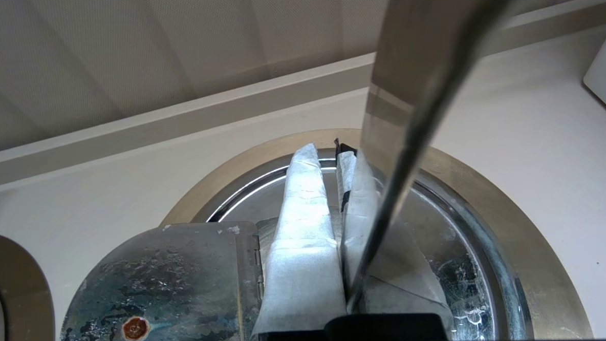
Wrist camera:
1. Checking: how far is the point at (102, 48) from my camera right now (cm)? Leave out the unit.
26.2
2. What is the distance between the camera and the point at (532, 283) (cm)? Leave out the unit.
20.5
3. Is it the point at (590, 271) or the point at (175, 47) that's farther from the camera?
point at (175, 47)
4. What's the camera's distance to the point at (600, 228) (cm)? Leave out the unit.
22.1
5. Pick the nearer of the point at (476, 199) and the point at (538, 300).
point at (538, 300)
